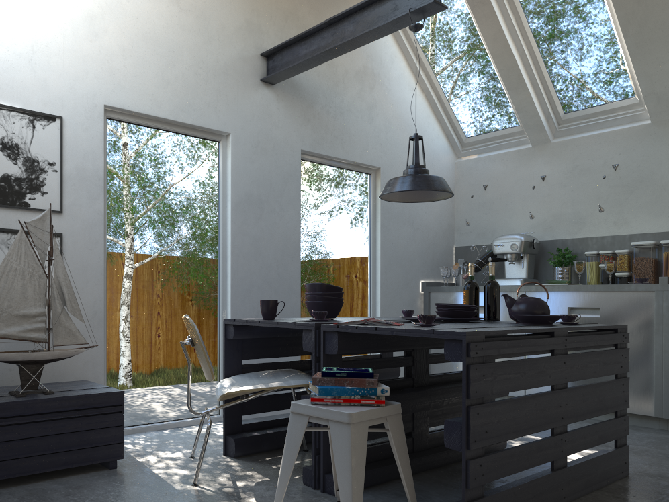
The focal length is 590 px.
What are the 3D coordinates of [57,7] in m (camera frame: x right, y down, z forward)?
(-1.65, -1.47, 3.50)

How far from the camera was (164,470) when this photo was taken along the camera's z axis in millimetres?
2920

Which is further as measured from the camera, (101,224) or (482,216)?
(482,216)

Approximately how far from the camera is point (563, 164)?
5.61 meters

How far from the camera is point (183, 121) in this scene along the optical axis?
4.08 metres

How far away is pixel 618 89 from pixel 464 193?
1.61m

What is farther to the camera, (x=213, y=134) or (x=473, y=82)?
(x=473, y=82)

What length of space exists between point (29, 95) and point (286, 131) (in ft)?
6.51

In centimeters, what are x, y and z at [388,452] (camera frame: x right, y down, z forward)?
(27, 105, 304)

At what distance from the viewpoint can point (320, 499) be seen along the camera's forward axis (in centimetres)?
258

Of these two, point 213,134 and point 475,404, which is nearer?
point 475,404

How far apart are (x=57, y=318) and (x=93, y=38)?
183 cm

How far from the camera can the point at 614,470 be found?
308 centimetres

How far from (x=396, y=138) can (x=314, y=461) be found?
12.1 feet

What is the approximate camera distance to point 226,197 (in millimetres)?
4359

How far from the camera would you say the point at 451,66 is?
586cm

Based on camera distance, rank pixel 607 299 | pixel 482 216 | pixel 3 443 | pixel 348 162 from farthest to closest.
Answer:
pixel 482 216, pixel 348 162, pixel 607 299, pixel 3 443

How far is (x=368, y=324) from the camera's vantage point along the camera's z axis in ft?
9.08

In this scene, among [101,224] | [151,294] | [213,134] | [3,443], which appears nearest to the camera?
[3,443]

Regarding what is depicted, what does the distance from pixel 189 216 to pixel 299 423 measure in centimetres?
231

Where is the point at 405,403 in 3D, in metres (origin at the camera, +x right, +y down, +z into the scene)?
(0.35, 0.77, 2.99)

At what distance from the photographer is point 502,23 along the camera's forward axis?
17.0 ft

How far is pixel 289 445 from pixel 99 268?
1.95 m
